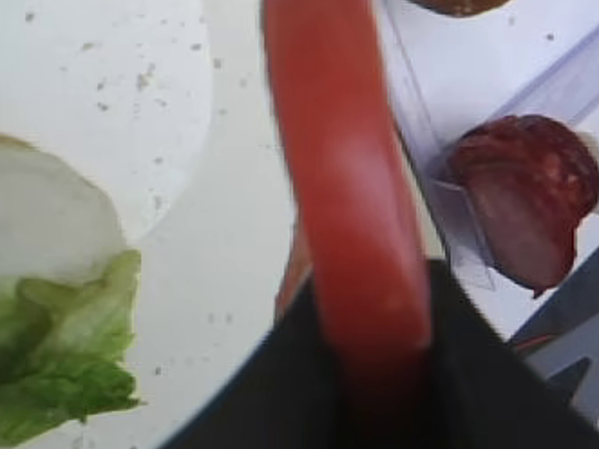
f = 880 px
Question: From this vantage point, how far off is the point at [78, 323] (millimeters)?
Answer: 270 millimeters

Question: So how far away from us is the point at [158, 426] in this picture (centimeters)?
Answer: 32.4 centimeters

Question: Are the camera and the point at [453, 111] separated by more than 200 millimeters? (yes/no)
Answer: Yes

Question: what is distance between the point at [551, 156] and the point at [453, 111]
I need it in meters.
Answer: 0.056 meters

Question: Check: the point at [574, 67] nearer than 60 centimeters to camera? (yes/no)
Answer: Yes

